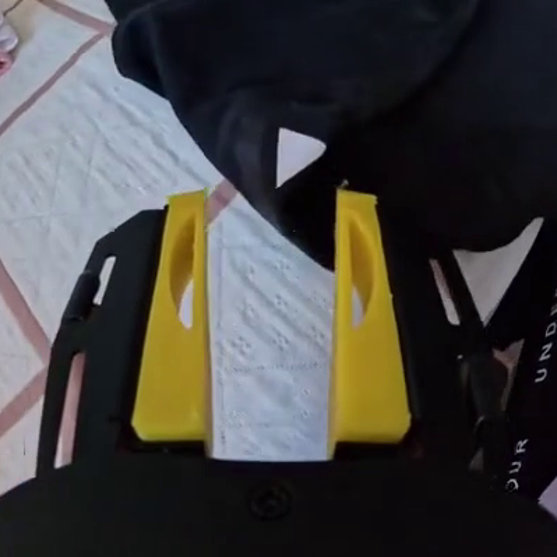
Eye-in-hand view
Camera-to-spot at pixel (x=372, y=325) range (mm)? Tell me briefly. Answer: Estimated at 84 mm.
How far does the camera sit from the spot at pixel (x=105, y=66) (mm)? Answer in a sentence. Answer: That's 269 mm.
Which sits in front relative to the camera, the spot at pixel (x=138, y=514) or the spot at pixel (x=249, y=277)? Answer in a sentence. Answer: That's the spot at pixel (x=138, y=514).
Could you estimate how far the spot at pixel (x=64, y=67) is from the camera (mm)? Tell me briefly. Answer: Close to 279 mm.
